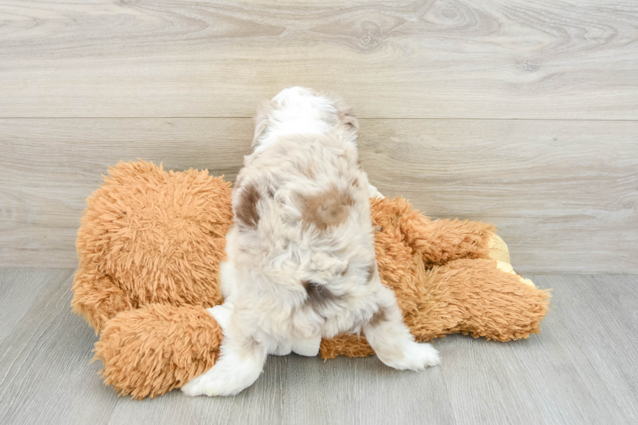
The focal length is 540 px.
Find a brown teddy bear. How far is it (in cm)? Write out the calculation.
Pixel: (185, 255)
Endpoints: (78, 271), (547, 291)
Size in the image = sqrt((547 - 78)**2 + (291 - 271)**2) = 469 px
Actual size ~ 46.0 cm
Distance = focal length * actual size / size in the image = 540 * 46.0 / 469 = 53.0 cm
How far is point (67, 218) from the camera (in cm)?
64.9
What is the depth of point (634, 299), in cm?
63.8
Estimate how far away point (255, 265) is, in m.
0.47
